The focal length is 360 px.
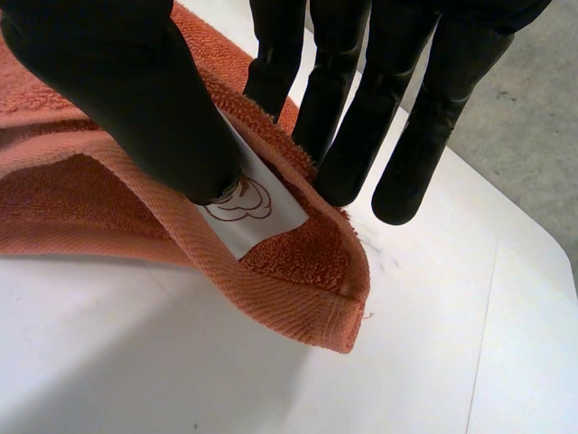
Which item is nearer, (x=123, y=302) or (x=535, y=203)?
(x=123, y=302)

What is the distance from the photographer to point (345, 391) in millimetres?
188

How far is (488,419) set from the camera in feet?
0.738

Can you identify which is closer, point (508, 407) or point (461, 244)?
point (508, 407)

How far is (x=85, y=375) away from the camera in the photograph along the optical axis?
5.42 inches

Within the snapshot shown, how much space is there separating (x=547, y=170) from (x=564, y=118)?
0.249 feet

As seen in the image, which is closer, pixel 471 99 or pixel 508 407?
pixel 508 407

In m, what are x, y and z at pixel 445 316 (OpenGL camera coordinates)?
(0.122, -0.079, -0.271)

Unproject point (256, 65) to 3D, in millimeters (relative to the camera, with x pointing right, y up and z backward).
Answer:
(-12, 61, -145)

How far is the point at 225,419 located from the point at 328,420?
53 mm

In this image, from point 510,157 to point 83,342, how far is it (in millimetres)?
609

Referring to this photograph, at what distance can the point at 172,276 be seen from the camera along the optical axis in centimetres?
18.4

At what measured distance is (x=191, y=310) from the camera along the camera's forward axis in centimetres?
17.6

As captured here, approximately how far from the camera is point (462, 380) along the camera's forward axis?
236 mm

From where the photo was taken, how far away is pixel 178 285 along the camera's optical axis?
0.182 m

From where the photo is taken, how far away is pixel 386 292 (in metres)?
0.257

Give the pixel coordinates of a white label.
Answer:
(257, 212)

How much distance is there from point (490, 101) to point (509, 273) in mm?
291
